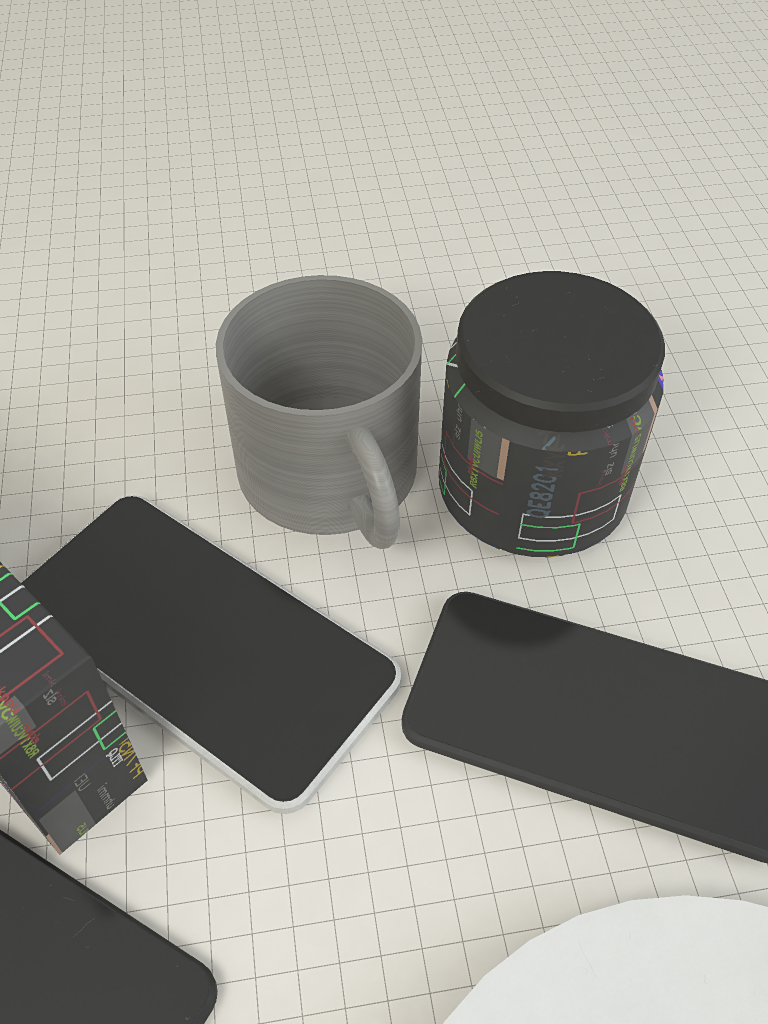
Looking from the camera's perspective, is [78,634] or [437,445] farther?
[437,445]

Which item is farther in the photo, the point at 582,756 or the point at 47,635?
the point at 582,756

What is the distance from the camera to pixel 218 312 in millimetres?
532

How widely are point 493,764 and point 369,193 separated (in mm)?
373

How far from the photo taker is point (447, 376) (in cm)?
39.6

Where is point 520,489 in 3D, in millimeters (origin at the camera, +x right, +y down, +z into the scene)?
(54, -9, 393)

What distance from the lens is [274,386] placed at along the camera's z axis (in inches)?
18.45

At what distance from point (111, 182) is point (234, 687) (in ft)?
1.203

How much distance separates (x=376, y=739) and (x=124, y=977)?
119 millimetres

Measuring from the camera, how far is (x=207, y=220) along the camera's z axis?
583 mm

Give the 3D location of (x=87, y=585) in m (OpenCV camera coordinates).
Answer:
(-0.124, 0.031, 0.413)

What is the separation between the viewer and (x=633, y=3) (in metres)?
0.754

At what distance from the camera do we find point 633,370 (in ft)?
1.215

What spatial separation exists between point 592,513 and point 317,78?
429 millimetres

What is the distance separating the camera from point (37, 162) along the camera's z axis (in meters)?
0.620

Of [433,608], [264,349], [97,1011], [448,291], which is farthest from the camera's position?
[448,291]

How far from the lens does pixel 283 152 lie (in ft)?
2.058
